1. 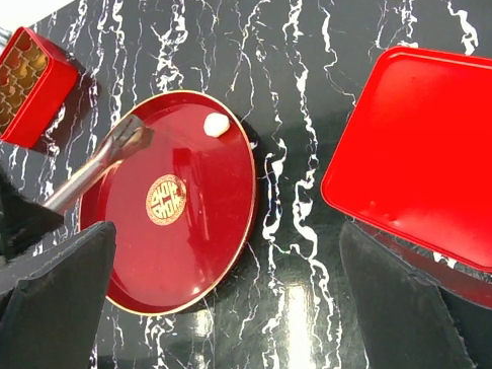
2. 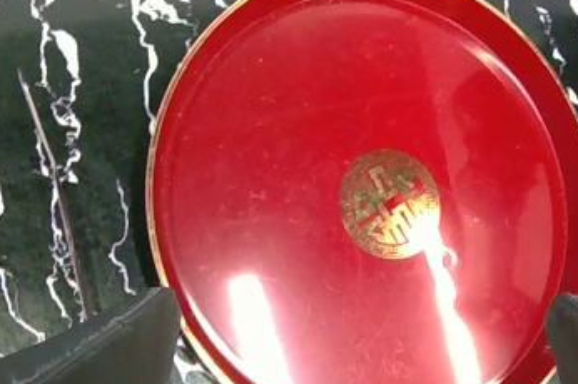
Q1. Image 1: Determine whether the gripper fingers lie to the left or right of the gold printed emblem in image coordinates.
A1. Right

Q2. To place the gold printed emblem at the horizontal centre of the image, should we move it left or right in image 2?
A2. Left

